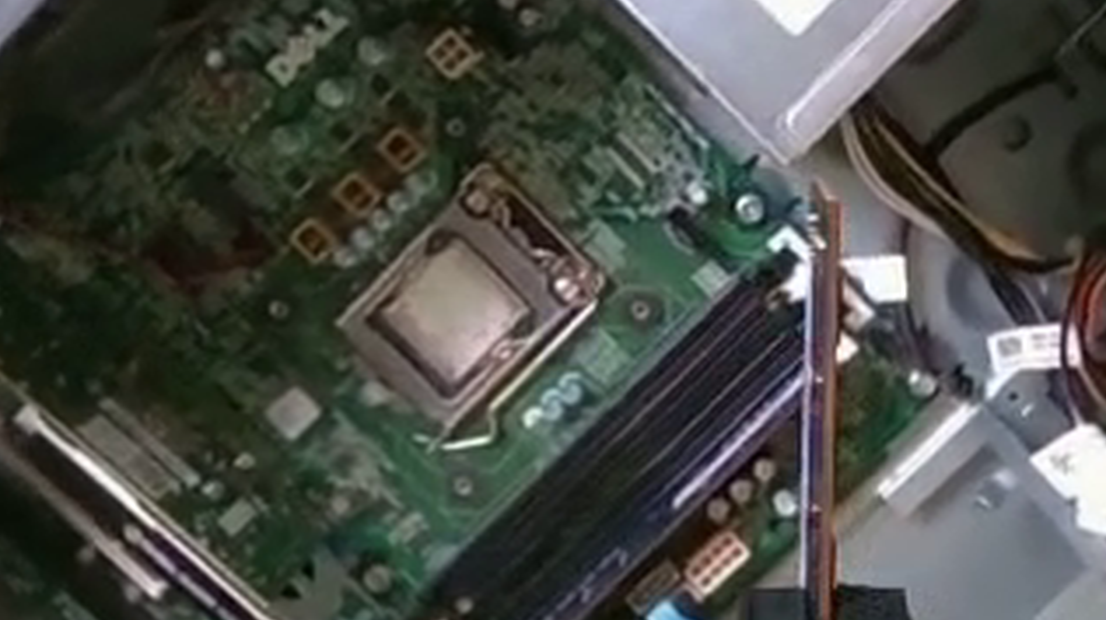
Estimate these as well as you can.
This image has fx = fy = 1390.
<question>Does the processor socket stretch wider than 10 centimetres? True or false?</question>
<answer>false</answer>
